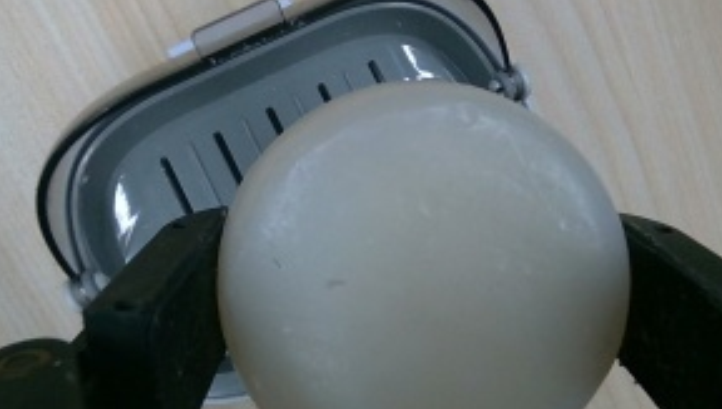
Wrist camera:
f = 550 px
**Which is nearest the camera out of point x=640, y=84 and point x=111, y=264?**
point x=111, y=264

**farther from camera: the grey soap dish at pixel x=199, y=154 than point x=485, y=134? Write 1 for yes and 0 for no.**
1

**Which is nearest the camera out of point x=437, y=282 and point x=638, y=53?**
point x=437, y=282

